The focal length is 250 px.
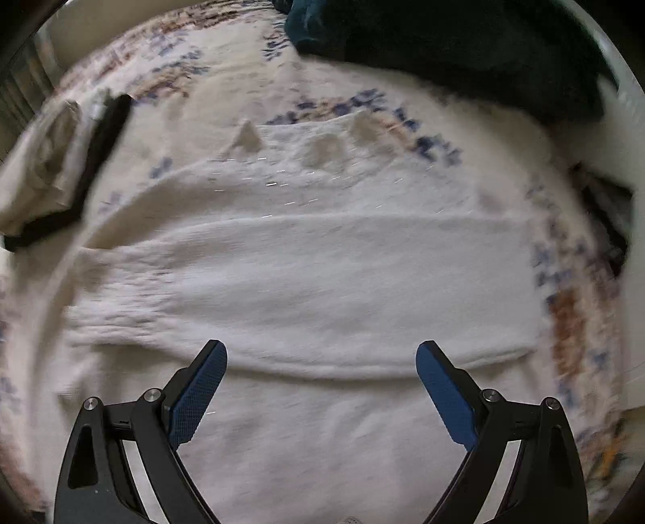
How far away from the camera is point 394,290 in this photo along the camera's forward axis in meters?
0.220

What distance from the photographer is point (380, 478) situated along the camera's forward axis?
0.548 feet

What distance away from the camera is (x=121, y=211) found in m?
0.201

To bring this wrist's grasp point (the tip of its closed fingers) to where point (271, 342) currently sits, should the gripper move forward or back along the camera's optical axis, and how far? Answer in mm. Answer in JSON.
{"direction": "forward", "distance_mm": 67}

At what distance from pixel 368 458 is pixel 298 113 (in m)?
0.389

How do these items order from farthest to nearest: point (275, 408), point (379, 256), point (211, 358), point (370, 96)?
point (370, 96) > point (379, 256) > point (275, 408) > point (211, 358)

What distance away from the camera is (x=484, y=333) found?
8.29 inches

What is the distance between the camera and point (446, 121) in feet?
1.004

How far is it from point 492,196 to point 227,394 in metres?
0.393

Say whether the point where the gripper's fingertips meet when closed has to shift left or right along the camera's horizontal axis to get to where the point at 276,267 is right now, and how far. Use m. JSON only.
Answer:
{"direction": "left", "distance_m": 0.040}

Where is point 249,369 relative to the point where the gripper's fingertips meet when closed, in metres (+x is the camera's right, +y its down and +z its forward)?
(-0.061, 0.045, 0.061)

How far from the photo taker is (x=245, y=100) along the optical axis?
0.891ft

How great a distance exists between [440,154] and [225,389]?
0.366 metres

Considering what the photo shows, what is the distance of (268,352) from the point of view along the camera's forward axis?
194mm

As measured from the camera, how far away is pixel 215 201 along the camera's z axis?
0.227 metres

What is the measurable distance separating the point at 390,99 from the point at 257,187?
246 millimetres

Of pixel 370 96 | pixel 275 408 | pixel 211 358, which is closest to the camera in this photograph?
pixel 211 358

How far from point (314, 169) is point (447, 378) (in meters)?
0.233

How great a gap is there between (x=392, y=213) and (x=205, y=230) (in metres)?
0.185

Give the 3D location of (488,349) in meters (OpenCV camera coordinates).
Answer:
(0.172, 0.081, 0.205)

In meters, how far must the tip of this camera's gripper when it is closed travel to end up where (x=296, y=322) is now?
0.076

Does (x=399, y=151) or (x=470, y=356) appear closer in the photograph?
(x=470, y=356)

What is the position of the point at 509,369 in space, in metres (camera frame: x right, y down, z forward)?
(0.209, 0.109, 0.202)

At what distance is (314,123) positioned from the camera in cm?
26.9

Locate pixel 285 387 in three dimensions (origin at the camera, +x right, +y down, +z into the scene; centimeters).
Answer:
(-3.1, 9.8, 19.3)

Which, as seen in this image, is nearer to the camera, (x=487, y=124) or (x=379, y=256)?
(x=379, y=256)

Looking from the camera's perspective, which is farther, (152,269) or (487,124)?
(487,124)
